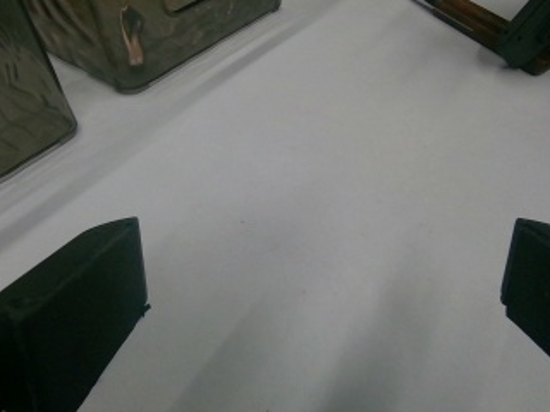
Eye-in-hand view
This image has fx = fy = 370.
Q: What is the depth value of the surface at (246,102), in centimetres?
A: 21.3 centimetres from the camera.
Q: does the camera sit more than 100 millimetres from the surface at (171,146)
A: Yep.
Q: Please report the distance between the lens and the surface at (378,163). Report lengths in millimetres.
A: It's roughly 188 millimetres from the lens.
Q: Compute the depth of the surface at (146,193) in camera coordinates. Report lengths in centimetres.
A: I'd say 16.9 centimetres.
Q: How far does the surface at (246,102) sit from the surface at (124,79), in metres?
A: Around 0.066 metres.
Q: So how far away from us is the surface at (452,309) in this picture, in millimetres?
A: Approximately 141 millimetres.
